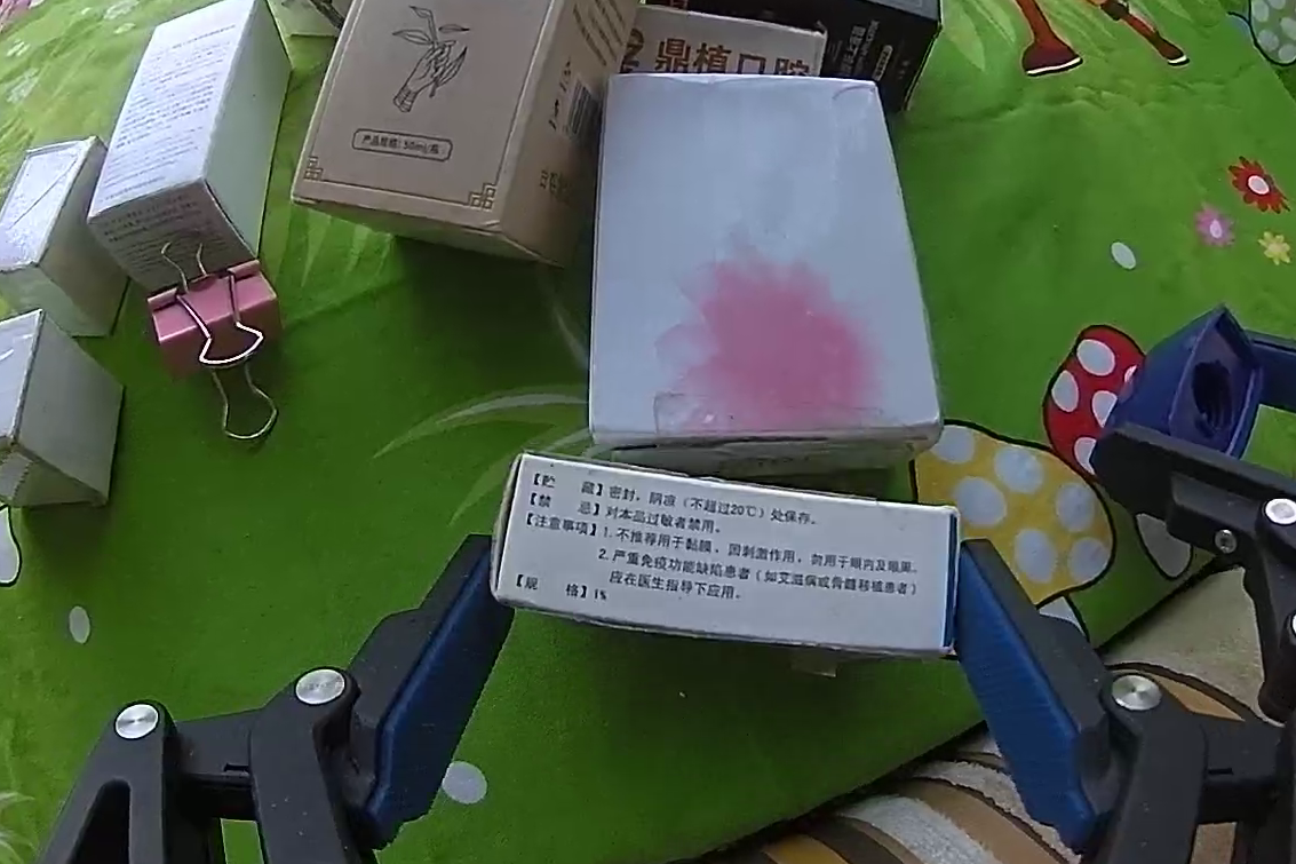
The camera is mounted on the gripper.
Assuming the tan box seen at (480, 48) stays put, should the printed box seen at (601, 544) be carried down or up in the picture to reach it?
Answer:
up
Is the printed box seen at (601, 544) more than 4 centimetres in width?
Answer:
no
